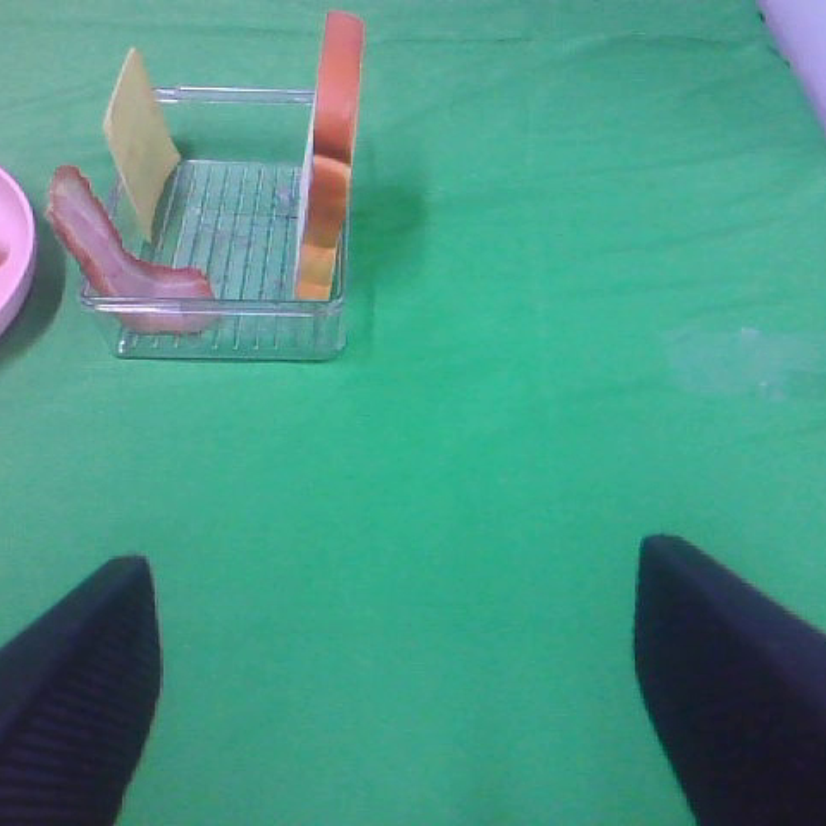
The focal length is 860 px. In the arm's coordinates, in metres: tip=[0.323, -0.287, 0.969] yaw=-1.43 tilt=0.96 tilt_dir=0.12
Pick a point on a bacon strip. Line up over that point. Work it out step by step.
Bacon strip: at (80, 219)
Spot straight below the gripper: below the image
Offset right in the image ~ -0.138 m
Offset up in the image ~ 0.266 m
Image right, in the arm's axes = (cos(yaw), sin(yaw)) = (cos(-1.43), sin(-1.43)) = (0.140, -0.990)
Image up, in the arm's axes = (-sin(yaw), cos(yaw)) = (0.990, 0.140)
Move = offset right * image right + offset up * image up = -0.138 * (0.140, -0.990) + 0.266 * (0.990, 0.140) = (0.244, 0.174) m
New position = tip + move = (0.323, -0.287) + (0.244, 0.174) = (0.567, -0.113) m
Distance to move = sqrt(0.244**2 + 0.174**2) = 0.300 m
Lined up before the move (within 0.02 m)? 0.300 >= 0.02, so no
